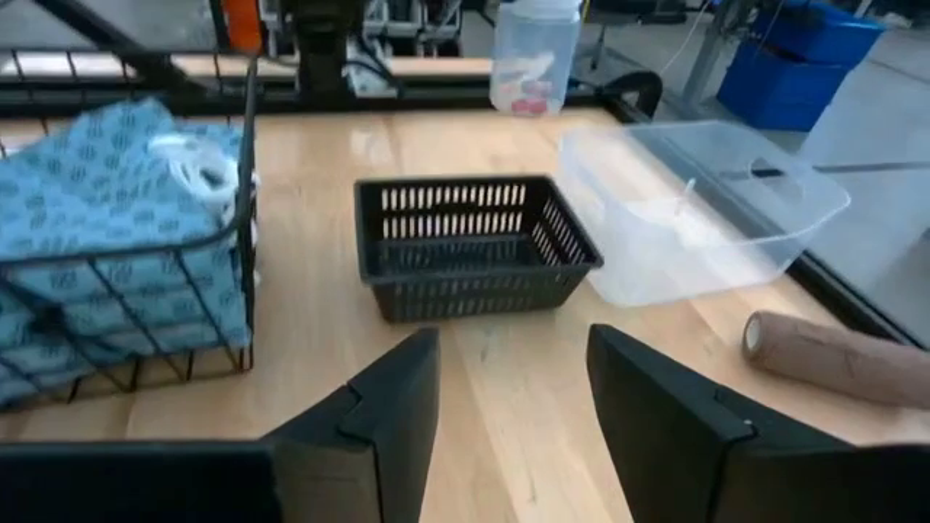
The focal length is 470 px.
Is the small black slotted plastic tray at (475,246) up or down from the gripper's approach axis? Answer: down
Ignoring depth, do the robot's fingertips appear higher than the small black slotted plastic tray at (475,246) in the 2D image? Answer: no
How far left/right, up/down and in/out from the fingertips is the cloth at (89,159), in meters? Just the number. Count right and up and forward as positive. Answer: (-0.246, +0.014, +0.196)
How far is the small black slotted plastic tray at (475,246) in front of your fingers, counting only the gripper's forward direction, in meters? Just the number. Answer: 0.261
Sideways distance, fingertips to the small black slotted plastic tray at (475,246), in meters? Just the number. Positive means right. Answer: -0.005
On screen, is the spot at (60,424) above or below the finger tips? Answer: below
